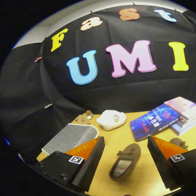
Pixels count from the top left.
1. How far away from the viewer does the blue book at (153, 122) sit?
0.388 m
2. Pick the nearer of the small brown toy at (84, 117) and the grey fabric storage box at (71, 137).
the grey fabric storage box
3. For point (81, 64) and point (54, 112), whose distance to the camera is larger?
point (54, 112)
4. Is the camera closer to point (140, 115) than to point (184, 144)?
no
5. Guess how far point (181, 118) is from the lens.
0.300 m
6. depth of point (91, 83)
0.823 m
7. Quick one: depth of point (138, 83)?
0.649 m
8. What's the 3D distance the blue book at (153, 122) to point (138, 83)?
0.395 m
